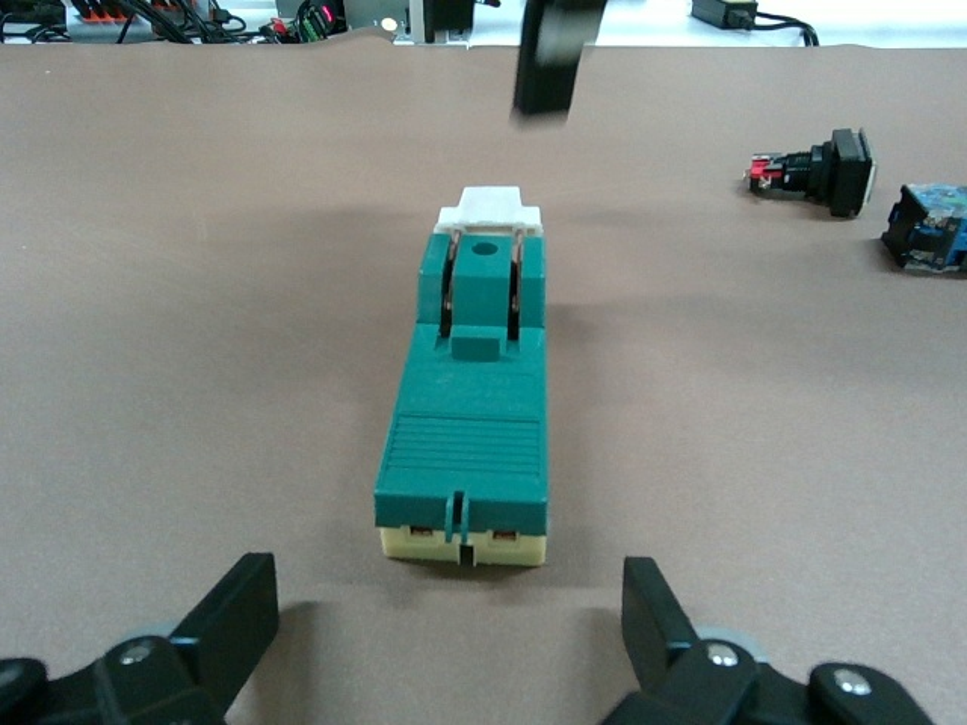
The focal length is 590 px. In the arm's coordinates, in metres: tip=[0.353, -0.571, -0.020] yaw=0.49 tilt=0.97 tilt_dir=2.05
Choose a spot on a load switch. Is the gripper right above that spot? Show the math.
Load switch: pixel (466, 410)
Where the gripper would land: (451, 590)
Gap right in the image ≈ 0.004 m
Gap up in the image ≈ 0.033 m
Image right, in the arm's axes = (cos(yaw), sin(yaw)) = (cos(0.49), sin(0.49)) = (0.882, 0.471)
Image up, in the arm's axes = (-sin(yaw), cos(yaw)) = (-0.471, 0.882)
Move = gap right × image right + gap up × image up = 0.004 × (0.882, 0.471) + 0.033 × (-0.471, 0.882) = (-0.012, 0.031) m
Goal = tip + move = (0.353, -0.571) + (-0.012, 0.031) = (0.341, -0.540) m
Length of the move = √((-0.012)² + 0.031²) = 0.033 m
Lined up (within 0.02 m)? 0.033 ≥ 0.02, so no
